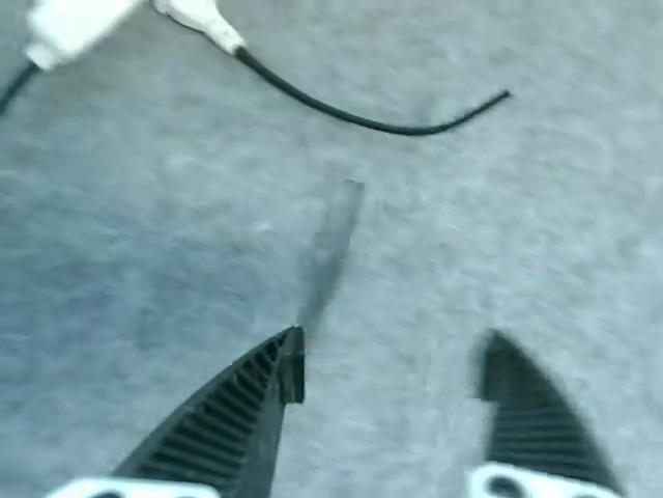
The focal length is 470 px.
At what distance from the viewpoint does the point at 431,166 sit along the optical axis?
217 mm

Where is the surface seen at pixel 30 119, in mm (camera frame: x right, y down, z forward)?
(-127, -53, 201)

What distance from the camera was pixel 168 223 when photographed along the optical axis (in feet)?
0.65

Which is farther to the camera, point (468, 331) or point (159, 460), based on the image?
point (468, 331)

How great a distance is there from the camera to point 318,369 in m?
0.20

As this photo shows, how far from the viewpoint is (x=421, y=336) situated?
20.2cm

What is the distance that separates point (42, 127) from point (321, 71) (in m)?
0.12

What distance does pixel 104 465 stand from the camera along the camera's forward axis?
179 mm

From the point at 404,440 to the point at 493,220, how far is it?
4.08 inches

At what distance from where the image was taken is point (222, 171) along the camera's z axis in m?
0.21

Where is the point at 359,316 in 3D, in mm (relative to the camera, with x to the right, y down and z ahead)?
(14, 31, 201)

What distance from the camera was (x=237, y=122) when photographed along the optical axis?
21.1 cm

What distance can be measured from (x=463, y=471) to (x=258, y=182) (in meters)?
0.15

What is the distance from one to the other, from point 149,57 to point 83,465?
171 millimetres

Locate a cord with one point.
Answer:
[362,119]

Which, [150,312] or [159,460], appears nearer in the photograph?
[159,460]

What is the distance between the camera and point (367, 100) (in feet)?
0.72
